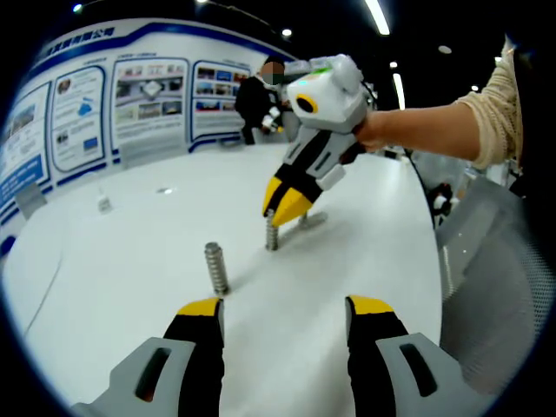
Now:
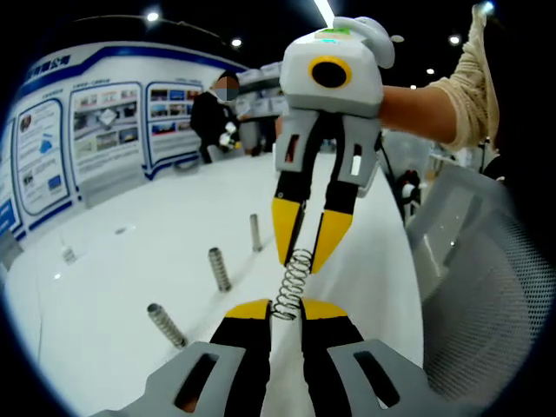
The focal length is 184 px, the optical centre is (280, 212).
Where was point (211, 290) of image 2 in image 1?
[255, 250]
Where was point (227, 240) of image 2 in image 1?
hidden
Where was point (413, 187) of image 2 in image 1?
[444, 199]
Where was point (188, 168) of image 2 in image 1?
[230, 146]
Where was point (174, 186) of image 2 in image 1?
[217, 160]
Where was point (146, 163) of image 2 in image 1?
[187, 137]
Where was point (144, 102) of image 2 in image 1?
[190, 79]
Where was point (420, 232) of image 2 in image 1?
[444, 239]
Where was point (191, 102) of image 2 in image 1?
[238, 84]
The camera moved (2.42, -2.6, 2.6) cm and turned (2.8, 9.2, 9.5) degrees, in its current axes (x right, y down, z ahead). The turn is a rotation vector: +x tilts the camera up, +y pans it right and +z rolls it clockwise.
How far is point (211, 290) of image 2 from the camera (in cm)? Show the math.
In image 1: (255, 250)
Lens distortion: too large to triangulate
Depth by eye ≈ 19.9 cm
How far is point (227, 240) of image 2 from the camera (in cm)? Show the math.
In image 1: hidden, so can't triangulate
Depth by eye ≈ 30.7 cm
